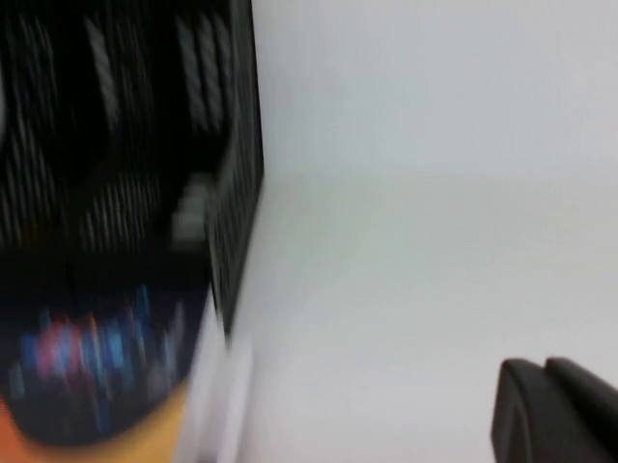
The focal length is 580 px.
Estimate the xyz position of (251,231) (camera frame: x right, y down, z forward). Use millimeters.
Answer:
(-50, -12, 519)

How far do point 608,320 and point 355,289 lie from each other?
180mm

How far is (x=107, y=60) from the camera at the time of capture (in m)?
0.461

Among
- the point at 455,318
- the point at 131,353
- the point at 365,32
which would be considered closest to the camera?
the point at 131,353

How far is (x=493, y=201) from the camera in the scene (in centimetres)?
56.2

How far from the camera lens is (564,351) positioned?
395 mm

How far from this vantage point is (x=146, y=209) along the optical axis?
50.6cm

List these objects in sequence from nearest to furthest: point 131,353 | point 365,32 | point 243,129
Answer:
point 131,353
point 243,129
point 365,32

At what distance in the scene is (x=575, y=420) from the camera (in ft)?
0.297

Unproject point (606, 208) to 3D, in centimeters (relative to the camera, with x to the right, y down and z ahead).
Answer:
(27.9, -3.3, 55.0)

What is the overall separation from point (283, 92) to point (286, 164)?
77 millimetres

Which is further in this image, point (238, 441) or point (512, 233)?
point (512, 233)

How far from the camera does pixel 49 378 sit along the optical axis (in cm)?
31.8

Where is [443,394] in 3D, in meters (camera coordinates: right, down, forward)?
(0.084, 0.093, 0.364)

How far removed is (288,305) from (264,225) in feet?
0.378

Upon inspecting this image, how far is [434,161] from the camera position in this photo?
62.5cm

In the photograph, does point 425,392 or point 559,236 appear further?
point 559,236

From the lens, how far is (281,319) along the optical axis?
1.383ft

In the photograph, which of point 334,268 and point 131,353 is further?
point 334,268

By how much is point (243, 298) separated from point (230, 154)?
0.354ft

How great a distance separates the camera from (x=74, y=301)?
36.3 centimetres

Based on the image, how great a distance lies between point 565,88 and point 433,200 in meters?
0.172

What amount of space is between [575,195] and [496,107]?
0.380 feet
